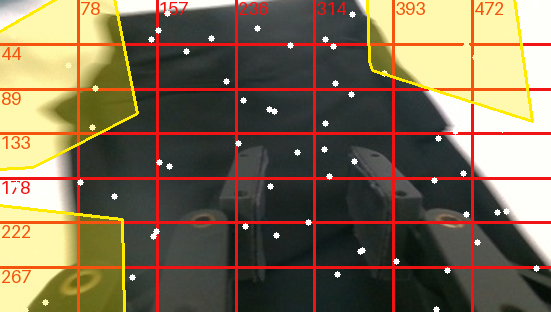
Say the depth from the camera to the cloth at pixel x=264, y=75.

0.205 metres

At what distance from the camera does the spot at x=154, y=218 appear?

0.135 metres

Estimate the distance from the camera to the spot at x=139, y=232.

0.131 metres

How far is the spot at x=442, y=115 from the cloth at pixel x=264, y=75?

0.115 metres

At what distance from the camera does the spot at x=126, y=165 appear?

0.163 metres

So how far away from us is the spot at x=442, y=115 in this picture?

0.179 metres

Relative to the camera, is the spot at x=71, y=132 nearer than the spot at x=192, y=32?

yes

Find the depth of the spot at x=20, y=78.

0.222 metres

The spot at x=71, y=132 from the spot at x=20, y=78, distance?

0.084 metres

